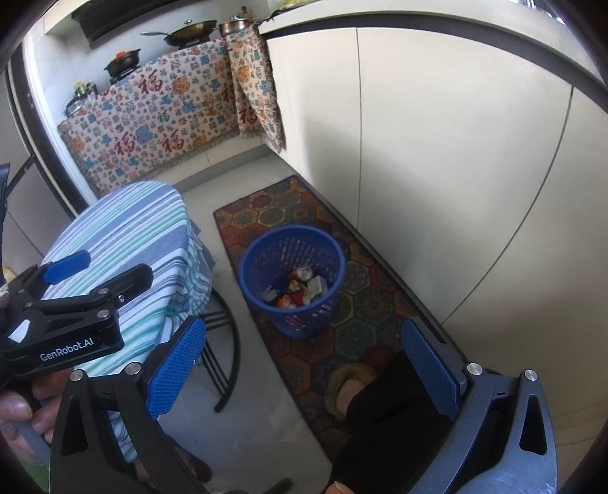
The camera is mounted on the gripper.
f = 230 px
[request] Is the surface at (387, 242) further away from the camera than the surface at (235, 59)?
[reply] no
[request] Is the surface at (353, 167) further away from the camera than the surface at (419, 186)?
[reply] yes
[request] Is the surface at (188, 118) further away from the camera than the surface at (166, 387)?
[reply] yes
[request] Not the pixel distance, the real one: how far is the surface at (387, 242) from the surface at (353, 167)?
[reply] 22.6 cm
